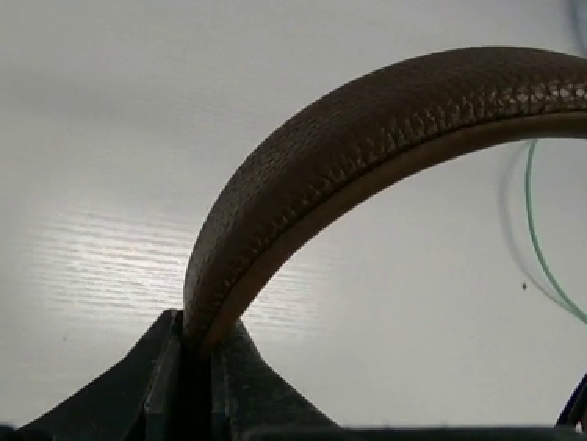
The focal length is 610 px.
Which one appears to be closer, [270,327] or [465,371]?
[270,327]

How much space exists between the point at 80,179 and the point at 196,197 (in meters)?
0.06

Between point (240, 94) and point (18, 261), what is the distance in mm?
169

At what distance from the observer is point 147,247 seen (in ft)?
1.03

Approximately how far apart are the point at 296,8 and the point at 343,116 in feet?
1.11

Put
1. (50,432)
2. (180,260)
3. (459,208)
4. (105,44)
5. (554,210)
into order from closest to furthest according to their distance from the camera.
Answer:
(50,432) < (180,260) < (105,44) < (459,208) < (554,210)

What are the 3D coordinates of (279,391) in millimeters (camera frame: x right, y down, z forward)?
(-2, 26, 92)

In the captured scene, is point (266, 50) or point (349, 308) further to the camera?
point (266, 50)

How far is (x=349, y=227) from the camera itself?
384 millimetres

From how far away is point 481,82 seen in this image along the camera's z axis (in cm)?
10.5

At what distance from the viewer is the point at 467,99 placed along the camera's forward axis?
10.4 centimetres

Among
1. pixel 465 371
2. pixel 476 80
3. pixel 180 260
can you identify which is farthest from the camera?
pixel 465 371

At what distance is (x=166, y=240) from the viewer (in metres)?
0.32

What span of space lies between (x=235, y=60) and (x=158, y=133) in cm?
7.7

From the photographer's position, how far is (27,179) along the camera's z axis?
0.973 feet

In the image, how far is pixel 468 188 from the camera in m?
0.44

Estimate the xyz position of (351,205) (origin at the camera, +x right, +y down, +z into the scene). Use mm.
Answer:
(10, -2, 105)

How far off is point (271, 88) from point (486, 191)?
0.17 m

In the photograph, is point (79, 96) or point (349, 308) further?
point (349, 308)

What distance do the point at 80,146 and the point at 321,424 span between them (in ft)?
0.89

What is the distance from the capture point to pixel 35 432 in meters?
0.07

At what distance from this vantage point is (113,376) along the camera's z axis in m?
0.10

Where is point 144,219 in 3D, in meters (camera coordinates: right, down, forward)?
(-0.079, 0.000, 0.320)
